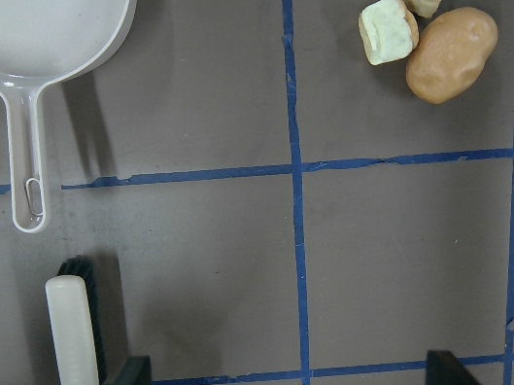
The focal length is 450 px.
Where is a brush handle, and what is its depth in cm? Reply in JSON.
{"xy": [67, 297], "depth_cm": 44.3}
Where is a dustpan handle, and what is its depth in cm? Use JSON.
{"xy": [26, 135], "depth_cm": 40.6}
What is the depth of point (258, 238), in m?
0.492
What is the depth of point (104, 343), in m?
0.511
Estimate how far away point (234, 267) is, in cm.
49.8
